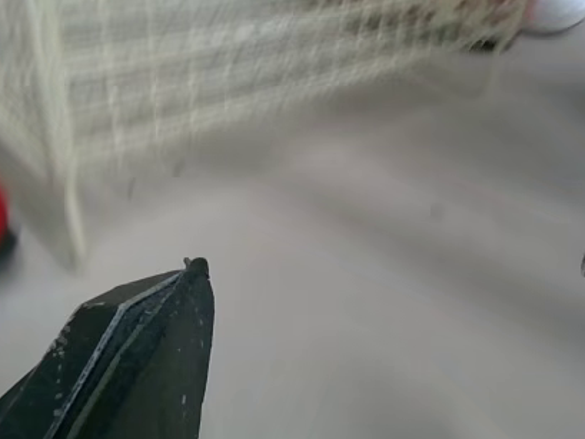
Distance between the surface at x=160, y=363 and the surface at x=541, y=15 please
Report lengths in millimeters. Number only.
431

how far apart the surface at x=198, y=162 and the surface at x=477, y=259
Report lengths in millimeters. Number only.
111

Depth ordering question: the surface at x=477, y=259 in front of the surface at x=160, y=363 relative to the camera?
No

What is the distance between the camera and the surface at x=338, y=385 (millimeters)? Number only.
147

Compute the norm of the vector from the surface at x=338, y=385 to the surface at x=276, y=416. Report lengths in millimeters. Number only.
19

